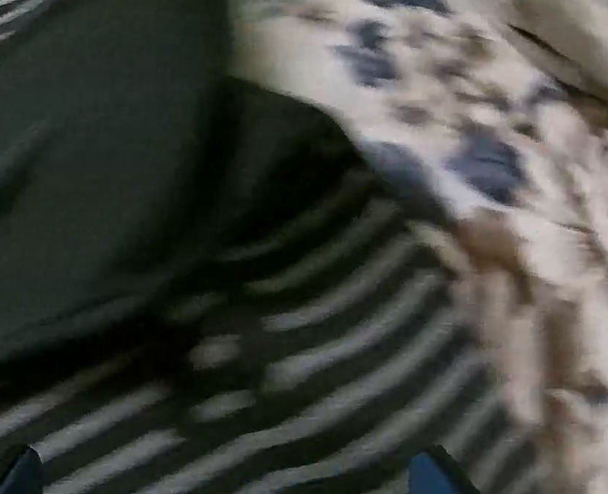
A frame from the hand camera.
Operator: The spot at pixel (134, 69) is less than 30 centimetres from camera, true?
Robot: yep
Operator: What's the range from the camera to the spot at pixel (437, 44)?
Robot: around 18.7 centimetres
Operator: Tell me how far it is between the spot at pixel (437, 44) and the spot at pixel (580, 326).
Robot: around 13.3 centimetres
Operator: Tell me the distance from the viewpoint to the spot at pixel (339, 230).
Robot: around 16.1 centimetres
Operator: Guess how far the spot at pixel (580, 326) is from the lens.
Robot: around 16.1 centimetres
